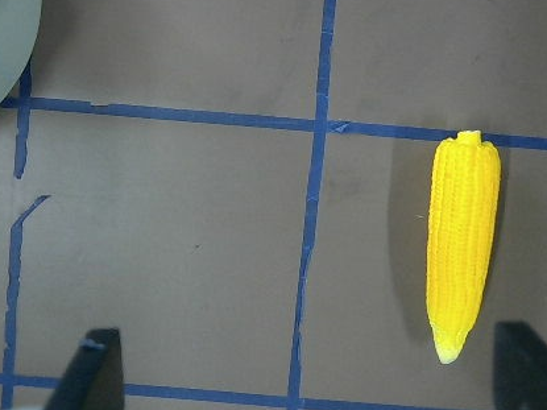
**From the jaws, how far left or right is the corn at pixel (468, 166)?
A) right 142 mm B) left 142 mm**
A

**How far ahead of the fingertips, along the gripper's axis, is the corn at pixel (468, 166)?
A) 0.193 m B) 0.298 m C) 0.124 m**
B

